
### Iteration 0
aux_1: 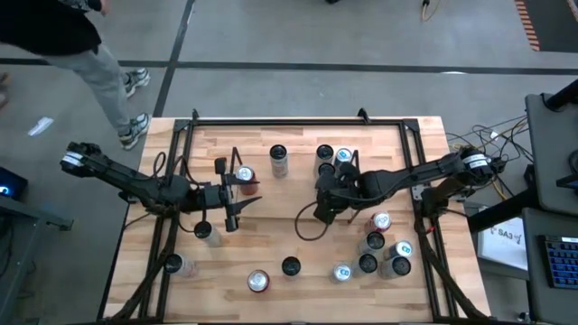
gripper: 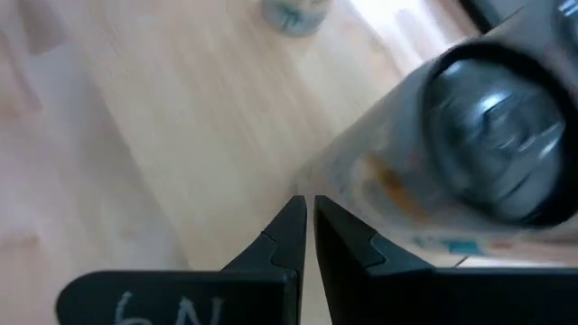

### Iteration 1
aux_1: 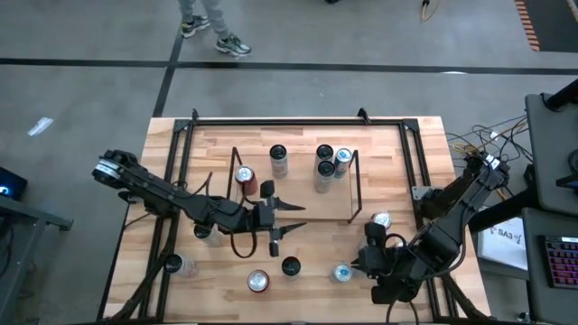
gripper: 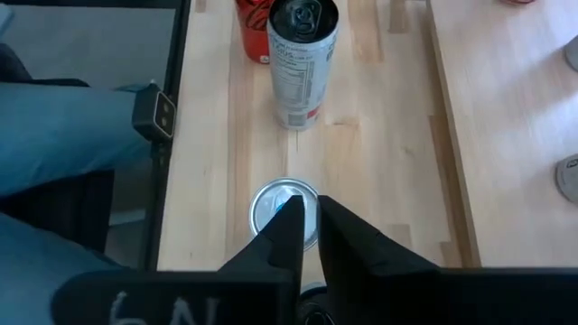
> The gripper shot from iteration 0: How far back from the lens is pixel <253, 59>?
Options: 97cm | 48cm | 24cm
24cm

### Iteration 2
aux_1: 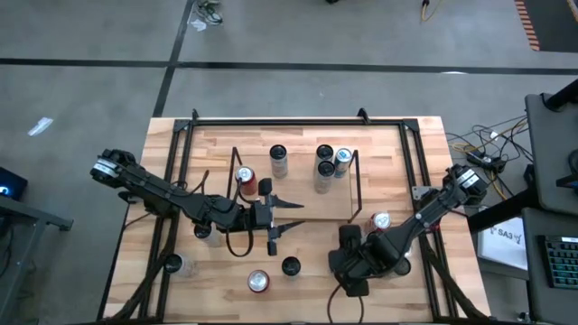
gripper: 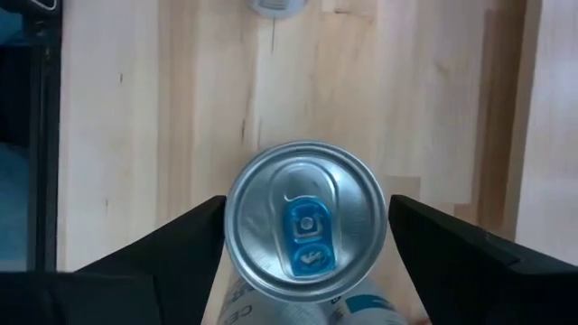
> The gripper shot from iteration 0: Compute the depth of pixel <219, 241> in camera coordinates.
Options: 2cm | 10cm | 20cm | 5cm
20cm
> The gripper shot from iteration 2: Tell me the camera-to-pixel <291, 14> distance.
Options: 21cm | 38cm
21cm
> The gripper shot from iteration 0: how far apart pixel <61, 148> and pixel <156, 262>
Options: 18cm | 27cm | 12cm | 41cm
12cm
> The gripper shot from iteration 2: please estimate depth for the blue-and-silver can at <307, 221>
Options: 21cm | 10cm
10cm
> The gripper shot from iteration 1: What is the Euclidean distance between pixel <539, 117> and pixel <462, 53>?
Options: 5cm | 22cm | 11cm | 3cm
11cm
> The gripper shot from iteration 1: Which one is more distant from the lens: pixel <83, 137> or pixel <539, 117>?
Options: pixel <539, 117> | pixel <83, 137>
pixel <83, 137>
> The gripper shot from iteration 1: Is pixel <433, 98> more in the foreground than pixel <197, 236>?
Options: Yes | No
No
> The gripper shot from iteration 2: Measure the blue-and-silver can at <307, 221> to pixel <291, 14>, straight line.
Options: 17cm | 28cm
17cm
